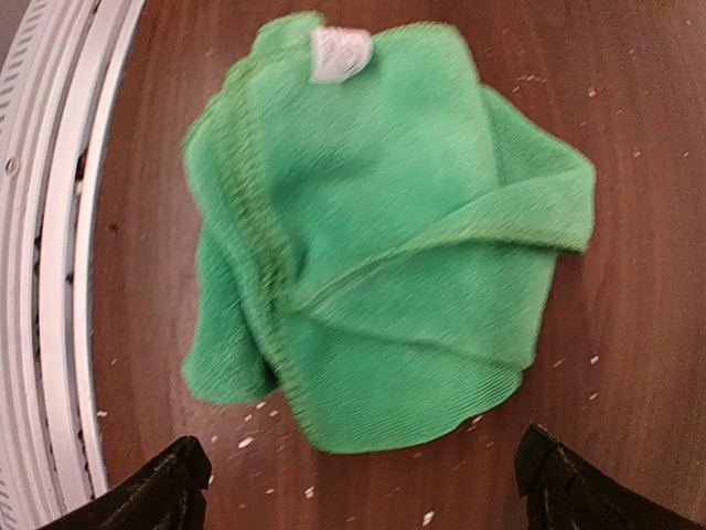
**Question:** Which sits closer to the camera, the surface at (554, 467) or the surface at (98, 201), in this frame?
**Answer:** The surface at (554, 467).

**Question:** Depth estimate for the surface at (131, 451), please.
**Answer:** Around 0.159m.

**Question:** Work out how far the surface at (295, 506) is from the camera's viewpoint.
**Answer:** Around 0.162m.

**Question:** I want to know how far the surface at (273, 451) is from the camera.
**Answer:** Around 0.164m.

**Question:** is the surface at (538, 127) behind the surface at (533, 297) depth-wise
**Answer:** Yes.

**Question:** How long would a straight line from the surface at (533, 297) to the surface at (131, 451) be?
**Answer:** Around 0.213m.

